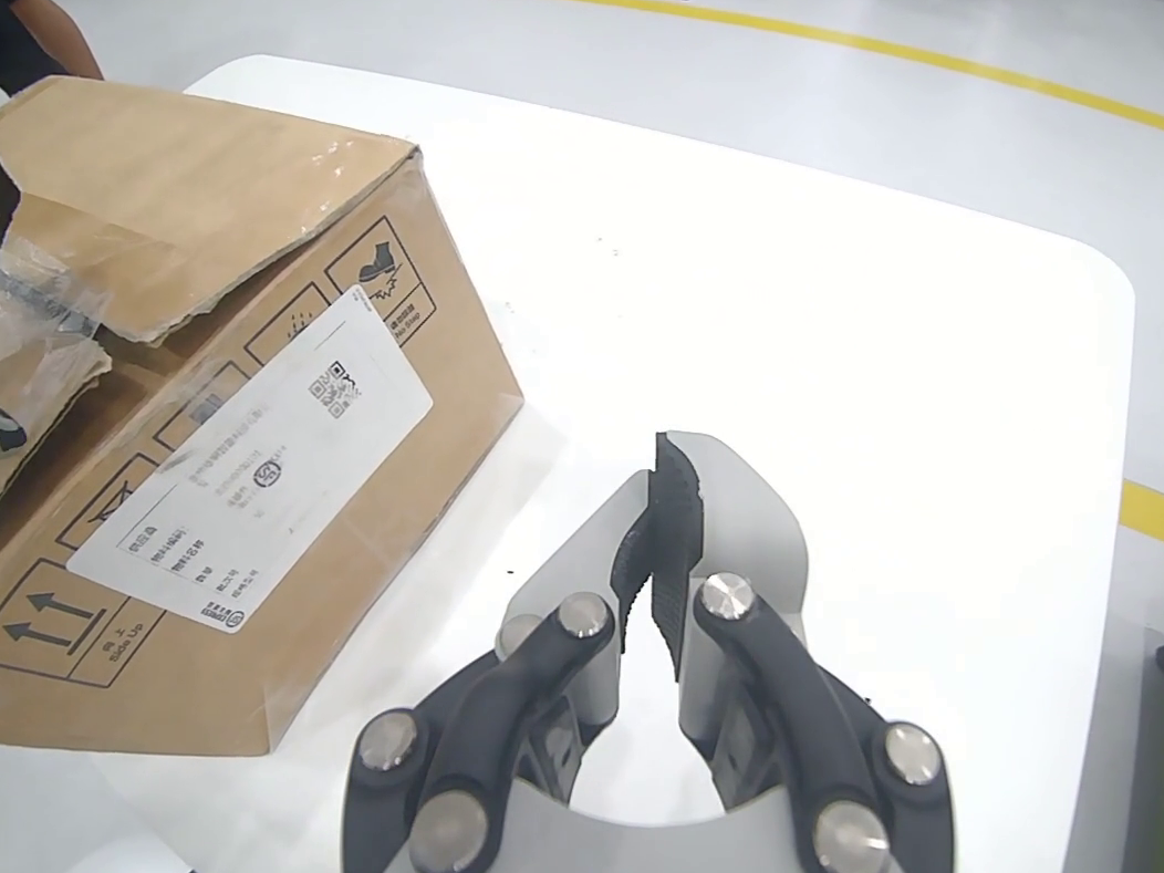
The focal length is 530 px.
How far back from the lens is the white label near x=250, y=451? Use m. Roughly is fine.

roughly 0.19 metres

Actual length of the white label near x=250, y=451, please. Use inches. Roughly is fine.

roughly 5 inches

